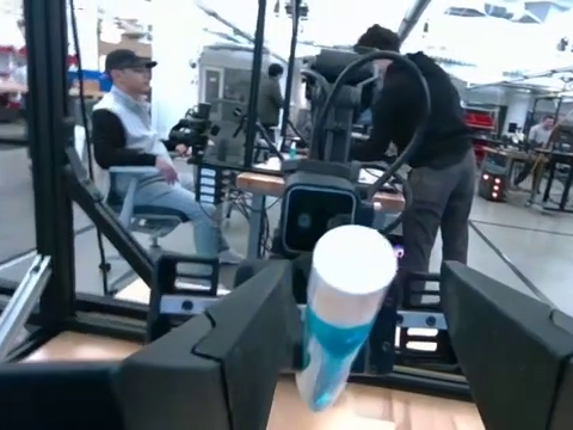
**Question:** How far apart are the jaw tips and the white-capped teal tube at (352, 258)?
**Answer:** From the fingertips, the distance to the white-capped teal tube at (352, 258) comes to 8 mm.

